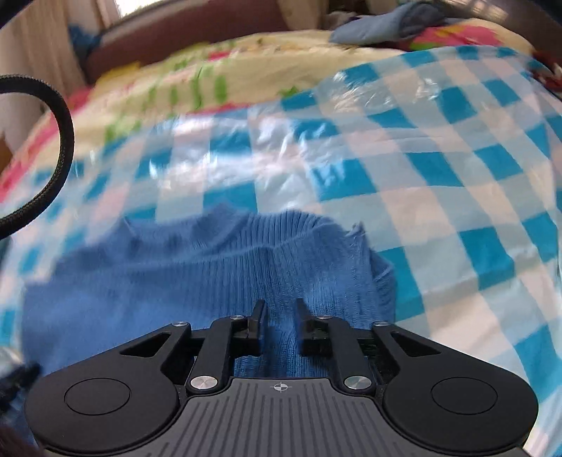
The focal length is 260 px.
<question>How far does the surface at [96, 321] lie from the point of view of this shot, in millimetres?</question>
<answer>175</answer>
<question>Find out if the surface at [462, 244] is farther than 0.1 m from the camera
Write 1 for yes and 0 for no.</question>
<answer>1</answer>
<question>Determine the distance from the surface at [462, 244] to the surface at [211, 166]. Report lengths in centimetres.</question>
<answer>27.4</answer>
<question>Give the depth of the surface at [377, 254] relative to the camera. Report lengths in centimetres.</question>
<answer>18.1</answer>
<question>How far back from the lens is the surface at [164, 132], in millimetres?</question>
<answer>350</answer>
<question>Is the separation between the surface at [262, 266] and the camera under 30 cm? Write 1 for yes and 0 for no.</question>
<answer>1</answer>
